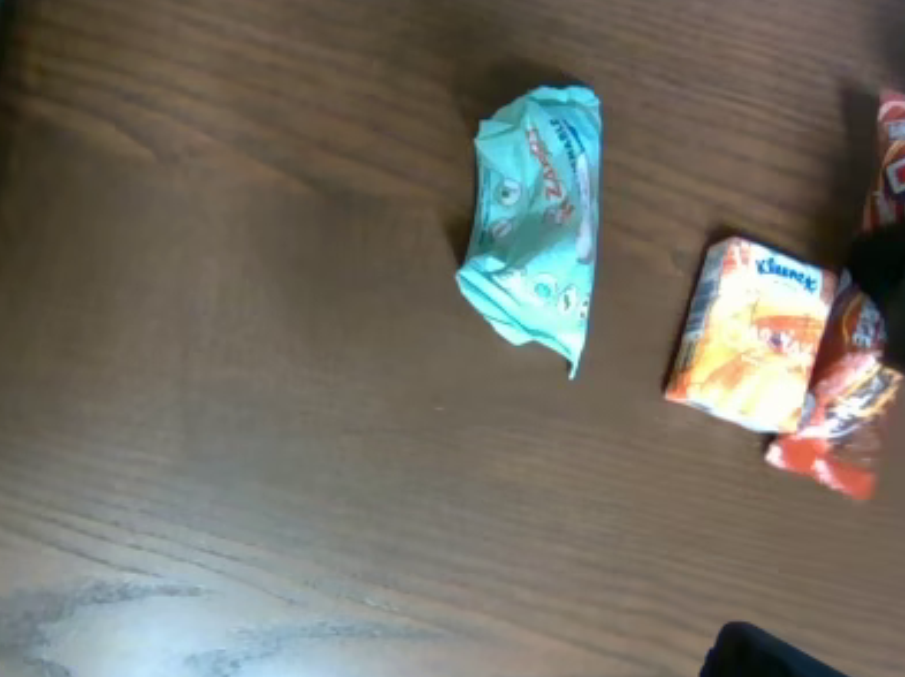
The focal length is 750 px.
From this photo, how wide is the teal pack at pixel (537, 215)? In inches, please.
Roughly 2.0 inches.
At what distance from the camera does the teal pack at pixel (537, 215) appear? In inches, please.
Approximately 12.0 inches.
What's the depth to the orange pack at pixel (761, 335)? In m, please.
Somewhere near 0.317 metres.
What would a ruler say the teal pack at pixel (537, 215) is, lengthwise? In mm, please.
My estimate is 108 millimetres.
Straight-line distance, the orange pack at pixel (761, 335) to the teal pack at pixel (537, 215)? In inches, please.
They're about 4.3 inches apart.
